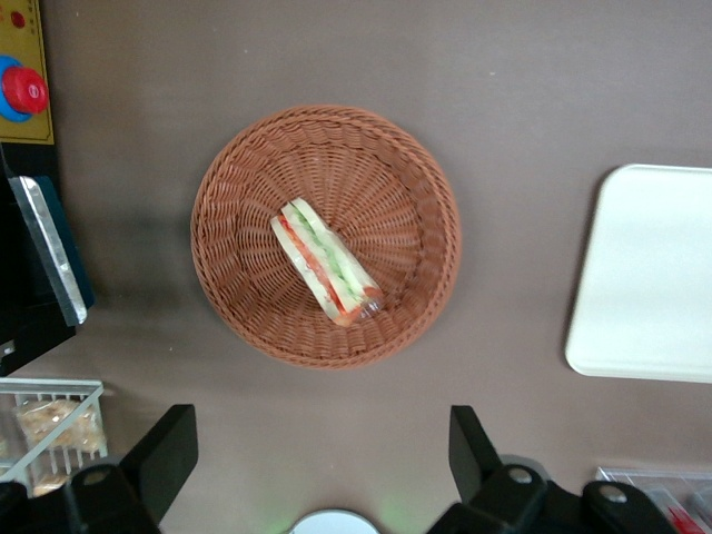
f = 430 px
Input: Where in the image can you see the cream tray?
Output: (651, 273)
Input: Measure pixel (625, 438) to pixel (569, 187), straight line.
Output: around 365 millimeters
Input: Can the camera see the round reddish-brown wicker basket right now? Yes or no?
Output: yes
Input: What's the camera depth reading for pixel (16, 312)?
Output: around 436 millimeters
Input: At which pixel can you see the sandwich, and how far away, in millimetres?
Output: (326, 263), 433 millimeters
